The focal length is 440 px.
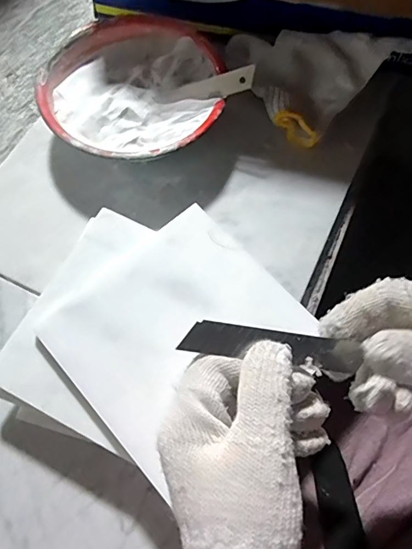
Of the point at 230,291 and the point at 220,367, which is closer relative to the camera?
the point at 220,367

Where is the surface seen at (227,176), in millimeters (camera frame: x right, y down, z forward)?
(20, -93, 411)

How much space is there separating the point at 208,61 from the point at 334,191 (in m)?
0.168

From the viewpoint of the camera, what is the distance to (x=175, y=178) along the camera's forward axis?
1.325 ft

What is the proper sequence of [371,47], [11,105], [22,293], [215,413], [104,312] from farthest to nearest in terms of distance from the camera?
1. [11,105]
2. [371,47]
3. [22,293]
4. [104,312]
5. [215,413]

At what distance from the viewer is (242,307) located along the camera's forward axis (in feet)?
1.018

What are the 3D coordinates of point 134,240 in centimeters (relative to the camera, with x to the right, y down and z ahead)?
(-5.5, -2.6, 33.4)

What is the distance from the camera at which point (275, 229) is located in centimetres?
38.8

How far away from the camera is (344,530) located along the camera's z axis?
1.164ft

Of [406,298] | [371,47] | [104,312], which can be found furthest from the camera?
[371,47]

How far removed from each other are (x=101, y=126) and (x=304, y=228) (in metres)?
0.200

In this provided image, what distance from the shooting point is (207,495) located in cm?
18.6

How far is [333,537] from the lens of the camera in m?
0.352

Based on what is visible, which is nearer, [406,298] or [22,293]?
[406,298]

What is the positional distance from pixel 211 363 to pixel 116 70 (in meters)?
0.325

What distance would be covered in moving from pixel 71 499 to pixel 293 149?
349 mm

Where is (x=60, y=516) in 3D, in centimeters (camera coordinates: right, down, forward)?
(-10.0, 16.7, 30.0)

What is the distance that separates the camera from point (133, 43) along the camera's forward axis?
1.399ft

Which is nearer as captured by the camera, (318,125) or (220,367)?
(220,367)

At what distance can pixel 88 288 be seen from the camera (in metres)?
0.313

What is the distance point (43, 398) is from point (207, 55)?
329mm

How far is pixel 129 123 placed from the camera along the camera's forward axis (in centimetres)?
38.3

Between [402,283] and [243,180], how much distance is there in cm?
20.1
